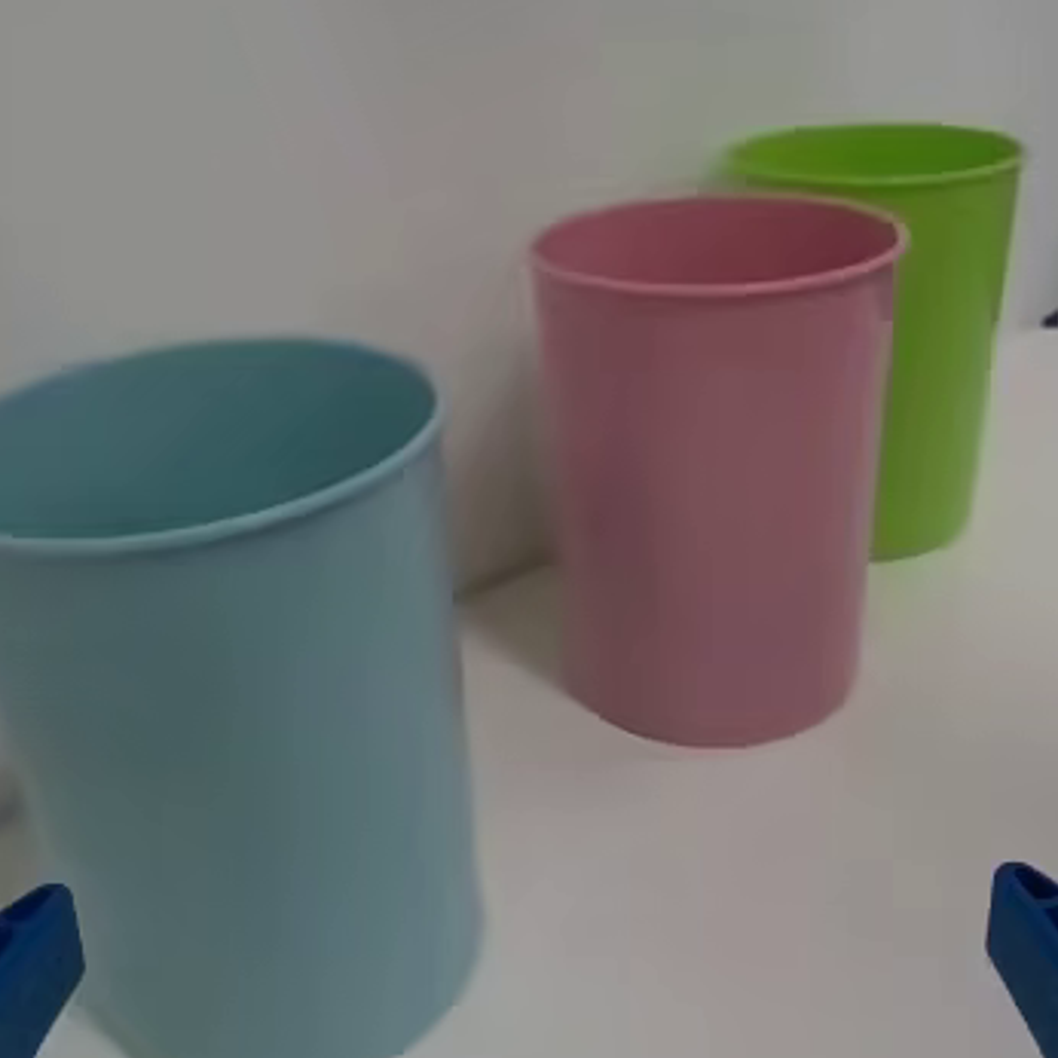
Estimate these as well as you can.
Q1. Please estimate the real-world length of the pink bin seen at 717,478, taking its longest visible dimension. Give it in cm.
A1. About 26.8 centimeters.

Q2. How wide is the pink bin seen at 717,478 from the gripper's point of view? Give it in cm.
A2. About 14.3 centimeters.

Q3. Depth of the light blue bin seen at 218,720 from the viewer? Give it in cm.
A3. About 33.0 centimeters.

